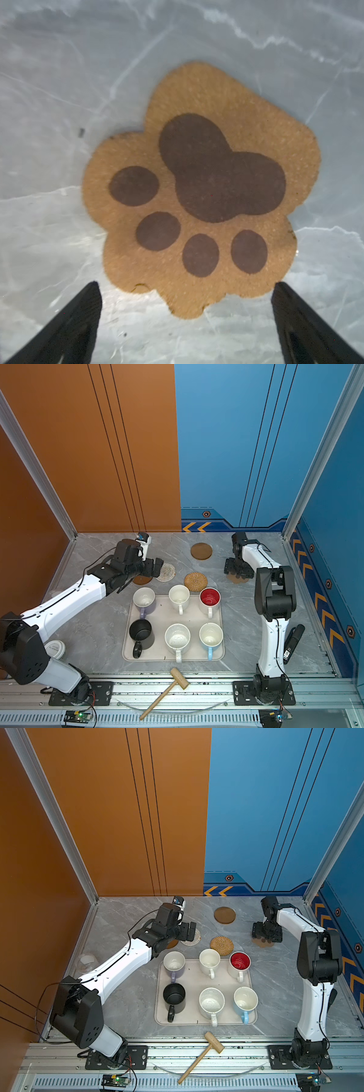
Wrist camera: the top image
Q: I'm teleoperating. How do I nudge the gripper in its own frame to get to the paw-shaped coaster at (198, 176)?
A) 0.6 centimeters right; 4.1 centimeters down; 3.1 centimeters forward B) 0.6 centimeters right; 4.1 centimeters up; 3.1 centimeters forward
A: B
